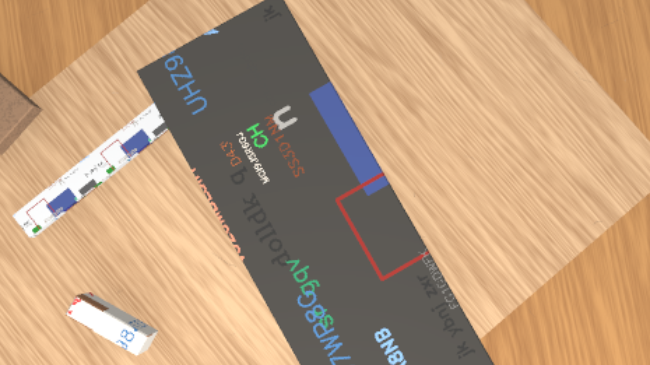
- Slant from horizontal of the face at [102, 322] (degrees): 1
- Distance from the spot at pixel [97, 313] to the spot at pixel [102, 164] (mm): 96
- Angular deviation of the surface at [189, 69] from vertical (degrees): 90
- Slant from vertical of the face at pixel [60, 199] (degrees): 90
